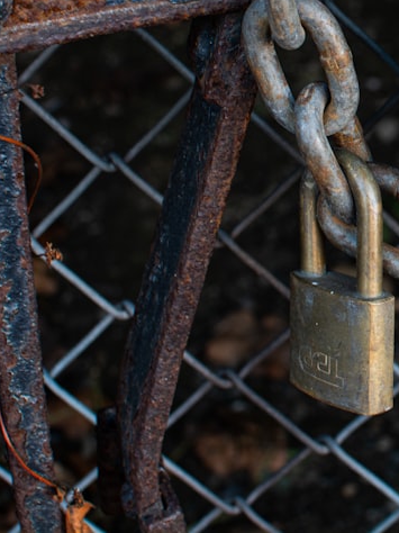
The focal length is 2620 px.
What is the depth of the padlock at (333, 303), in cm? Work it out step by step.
Opposite edges: (343, 152), (343, 410)
Real span ~ 9.4 cm
Span in pixels = 410 - 152 = 258 px
Distance from the camera = focal length * real span / span in pixels = 2620 * 9.4 / 258 = 95.5 cm
